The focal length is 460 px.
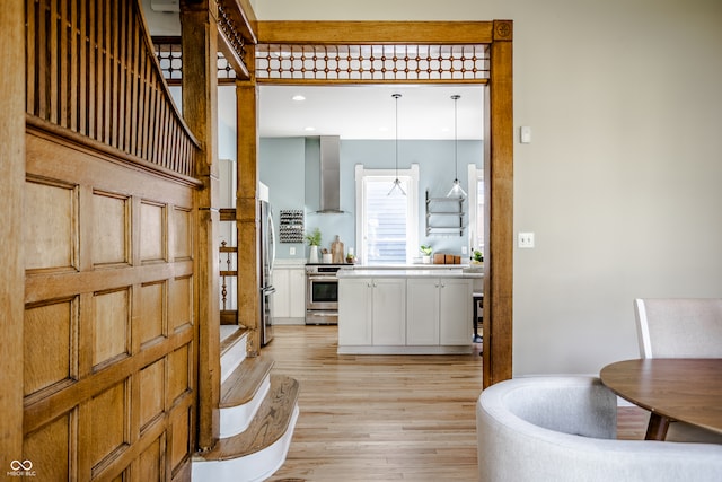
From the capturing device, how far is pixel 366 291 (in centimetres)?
460

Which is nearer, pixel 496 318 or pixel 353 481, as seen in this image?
pixel 353 481

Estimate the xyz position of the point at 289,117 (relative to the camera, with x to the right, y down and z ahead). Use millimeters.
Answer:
(-960, -1648, 6117)

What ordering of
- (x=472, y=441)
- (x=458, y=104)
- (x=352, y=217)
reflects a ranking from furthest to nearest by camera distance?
(x=352, y=217)
(x=458, y=104)
(x=472, y=441)

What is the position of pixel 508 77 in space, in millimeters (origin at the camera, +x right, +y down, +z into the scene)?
(981, -1090, 3041)

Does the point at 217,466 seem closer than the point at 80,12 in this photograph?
No

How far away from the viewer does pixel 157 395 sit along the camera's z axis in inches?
66.8

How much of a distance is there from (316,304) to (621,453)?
563 cm

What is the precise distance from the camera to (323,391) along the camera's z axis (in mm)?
3465

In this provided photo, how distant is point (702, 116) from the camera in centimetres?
310

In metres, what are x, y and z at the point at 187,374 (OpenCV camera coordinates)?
(-0.76, 0.58, 2.00)

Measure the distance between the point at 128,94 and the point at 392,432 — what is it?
2217 mm

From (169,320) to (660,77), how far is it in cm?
338

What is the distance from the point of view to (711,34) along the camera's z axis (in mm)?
3098

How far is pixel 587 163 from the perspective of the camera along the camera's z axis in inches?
121

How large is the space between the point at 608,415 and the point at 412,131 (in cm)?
582

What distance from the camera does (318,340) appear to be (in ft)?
17.5

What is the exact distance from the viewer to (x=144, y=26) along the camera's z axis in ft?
5.12

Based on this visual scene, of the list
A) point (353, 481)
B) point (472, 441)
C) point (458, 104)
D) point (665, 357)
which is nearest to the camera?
point (665, 357)

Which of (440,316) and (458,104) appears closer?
(440,316)

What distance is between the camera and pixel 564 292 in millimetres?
3074

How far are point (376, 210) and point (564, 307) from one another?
4635 mm

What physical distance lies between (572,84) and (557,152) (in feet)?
1.56
